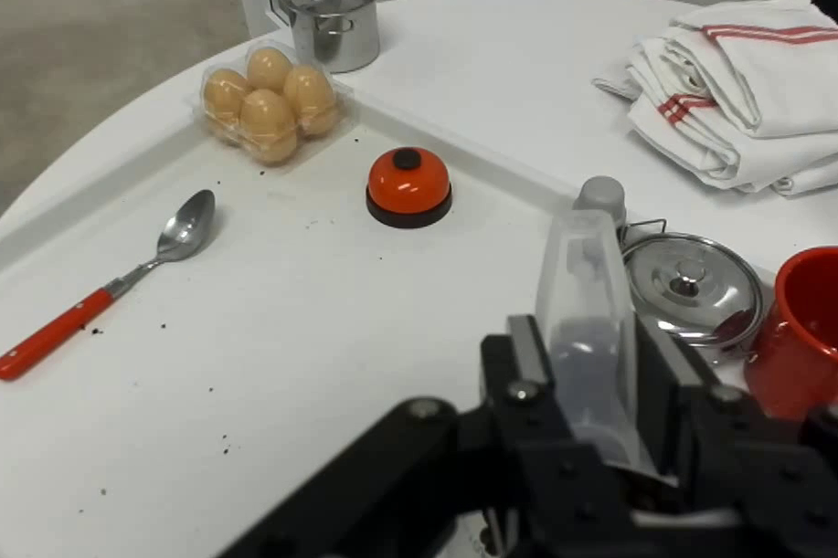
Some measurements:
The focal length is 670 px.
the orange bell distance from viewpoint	51.0 cm.
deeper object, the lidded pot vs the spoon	The spoon.
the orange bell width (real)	6.5 cm.
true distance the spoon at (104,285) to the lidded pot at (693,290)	41.7 cm.
